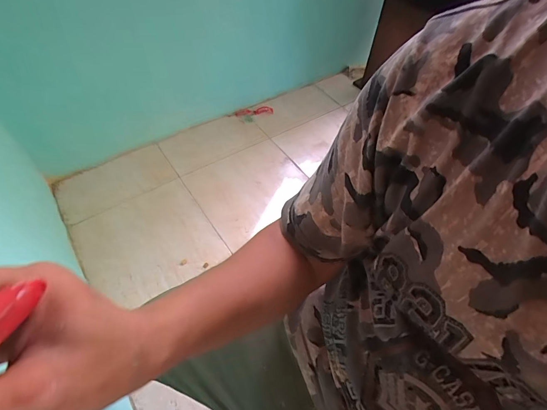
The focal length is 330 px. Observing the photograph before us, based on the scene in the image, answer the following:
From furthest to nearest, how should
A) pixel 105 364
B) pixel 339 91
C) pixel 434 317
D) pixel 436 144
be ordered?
pixel 339 91
pixel 434 317
pixel 436 144
pixel 105 364

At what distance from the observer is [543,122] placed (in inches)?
6.35

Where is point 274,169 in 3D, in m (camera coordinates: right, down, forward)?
(0.002, -0.139, 1.283)

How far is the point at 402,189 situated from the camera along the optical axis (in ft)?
0.734

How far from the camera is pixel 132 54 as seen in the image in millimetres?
863

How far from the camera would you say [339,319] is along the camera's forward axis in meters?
0.346

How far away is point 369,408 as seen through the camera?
29.9cm

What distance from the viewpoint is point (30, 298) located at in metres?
0.139

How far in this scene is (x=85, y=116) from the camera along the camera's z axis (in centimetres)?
114.5

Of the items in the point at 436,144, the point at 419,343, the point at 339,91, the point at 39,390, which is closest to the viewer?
the point at 39,390

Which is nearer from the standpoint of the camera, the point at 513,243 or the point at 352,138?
the point at 513,243

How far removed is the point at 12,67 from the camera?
821 millimetres

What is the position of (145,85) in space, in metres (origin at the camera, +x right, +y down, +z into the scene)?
(-0.426, -0.400, 1.097)

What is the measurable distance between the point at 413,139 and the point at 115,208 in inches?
42.17

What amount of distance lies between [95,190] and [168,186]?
0.811 feet

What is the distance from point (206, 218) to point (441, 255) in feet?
3.121

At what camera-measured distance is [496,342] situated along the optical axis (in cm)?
18.9

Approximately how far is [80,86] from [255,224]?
66.4cm

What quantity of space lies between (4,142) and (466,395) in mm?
1317

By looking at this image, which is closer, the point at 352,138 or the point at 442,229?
the point at 442,229

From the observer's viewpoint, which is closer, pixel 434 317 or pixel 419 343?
pixel 434 317

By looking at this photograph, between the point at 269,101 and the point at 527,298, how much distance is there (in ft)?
5.030

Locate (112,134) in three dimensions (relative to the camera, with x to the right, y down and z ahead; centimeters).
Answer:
(-64.4, -28.4, 132.0)
